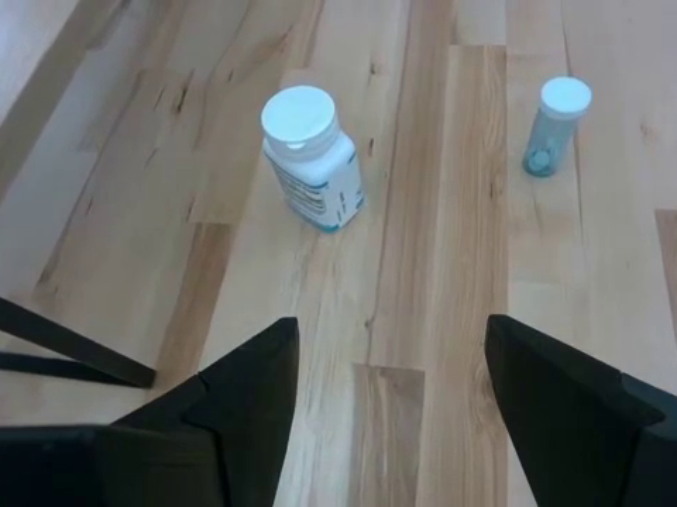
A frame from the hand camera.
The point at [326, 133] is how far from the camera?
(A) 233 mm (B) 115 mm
A

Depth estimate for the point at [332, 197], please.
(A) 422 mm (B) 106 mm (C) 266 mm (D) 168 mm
C

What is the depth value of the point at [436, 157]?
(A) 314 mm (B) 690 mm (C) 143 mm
A

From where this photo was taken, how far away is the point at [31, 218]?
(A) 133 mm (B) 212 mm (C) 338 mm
C

